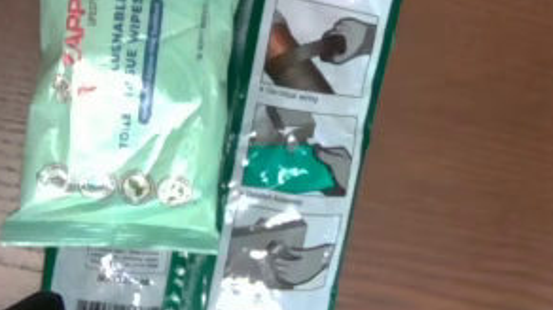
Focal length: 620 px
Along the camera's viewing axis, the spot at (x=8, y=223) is 25.0cm out.
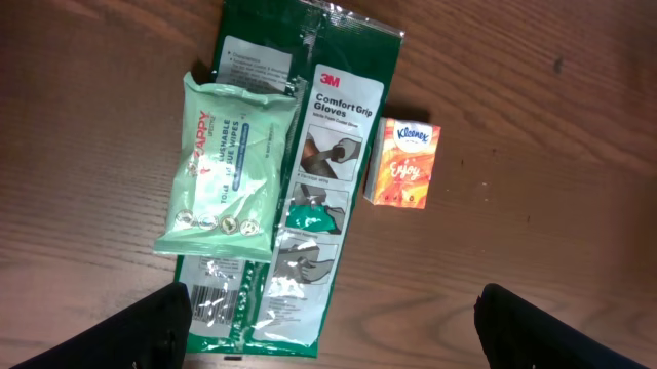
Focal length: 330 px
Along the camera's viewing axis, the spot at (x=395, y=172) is 27.5cm out.
